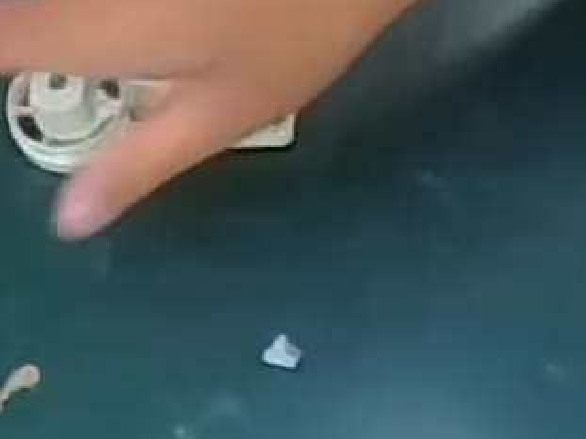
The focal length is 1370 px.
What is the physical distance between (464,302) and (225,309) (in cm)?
7.6

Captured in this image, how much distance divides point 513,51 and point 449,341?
0.383 ft

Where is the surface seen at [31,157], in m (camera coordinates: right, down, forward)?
(-0.086, -0.020, 0.455)

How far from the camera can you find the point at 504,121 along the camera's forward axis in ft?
1.52

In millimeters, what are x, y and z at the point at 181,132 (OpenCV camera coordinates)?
(-32, -25, 392)

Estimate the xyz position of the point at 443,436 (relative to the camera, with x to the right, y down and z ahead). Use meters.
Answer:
(0.045, 0.065, 0.410)

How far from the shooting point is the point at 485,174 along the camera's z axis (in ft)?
1.48

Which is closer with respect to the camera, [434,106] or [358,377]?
[358,377]

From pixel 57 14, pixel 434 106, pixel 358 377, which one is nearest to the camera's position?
pixel 57 14

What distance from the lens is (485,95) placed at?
47.1 cm

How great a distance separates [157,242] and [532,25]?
15.4 cm

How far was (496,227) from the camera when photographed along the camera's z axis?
440 millimetres

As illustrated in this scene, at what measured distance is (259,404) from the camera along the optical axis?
421 millimetres

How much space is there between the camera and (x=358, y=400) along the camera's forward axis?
0.42 meters

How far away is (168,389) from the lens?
1.397 ft

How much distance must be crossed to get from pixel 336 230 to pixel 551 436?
9.6 centimetres

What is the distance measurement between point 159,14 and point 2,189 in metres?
0.11

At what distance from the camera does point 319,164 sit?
46.0cm

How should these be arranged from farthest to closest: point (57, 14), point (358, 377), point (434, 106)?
point (434, 106), point (358, 377), point (57, 14)

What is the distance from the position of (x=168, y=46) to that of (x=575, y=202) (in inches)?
5.80

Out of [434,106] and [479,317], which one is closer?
[479,317]

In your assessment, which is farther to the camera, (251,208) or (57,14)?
(251,208)

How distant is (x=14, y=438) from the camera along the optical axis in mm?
422
